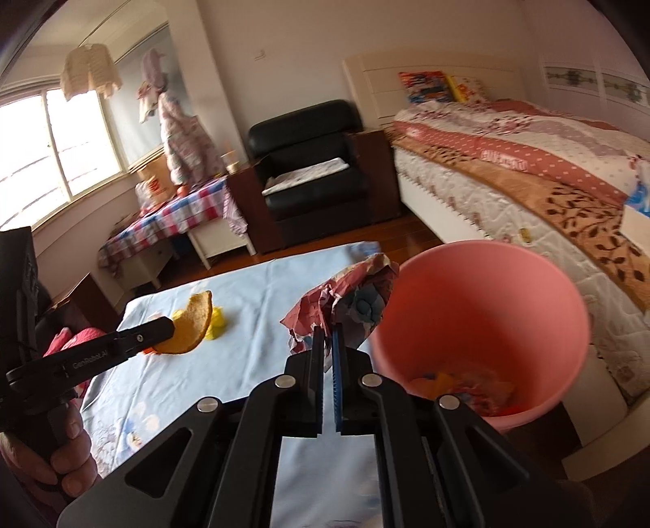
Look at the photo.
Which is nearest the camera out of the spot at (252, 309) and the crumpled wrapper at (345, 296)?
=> the crumpled wrapper at (345, 296)
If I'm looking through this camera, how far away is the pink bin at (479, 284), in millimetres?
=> Roughly 281 mm.
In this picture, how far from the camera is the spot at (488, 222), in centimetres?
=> About 60.7 cm.
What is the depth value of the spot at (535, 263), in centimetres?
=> 21.5 cm.
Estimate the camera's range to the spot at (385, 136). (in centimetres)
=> It's roughly 118.6 cm from the lens.
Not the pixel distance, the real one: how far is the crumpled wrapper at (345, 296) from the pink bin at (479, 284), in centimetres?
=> Around 24.9 cm.
